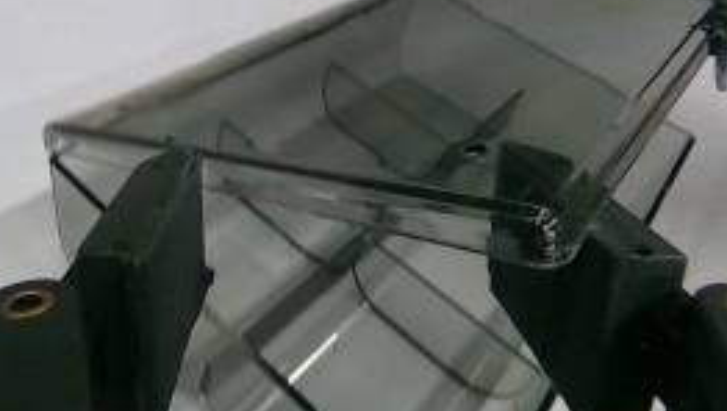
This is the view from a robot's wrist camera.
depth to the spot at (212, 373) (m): 0.159
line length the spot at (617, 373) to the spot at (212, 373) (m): 0.111
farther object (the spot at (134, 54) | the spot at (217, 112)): spot at (134, 54)
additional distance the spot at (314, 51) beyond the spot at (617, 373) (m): 0.132
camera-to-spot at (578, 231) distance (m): 0.079
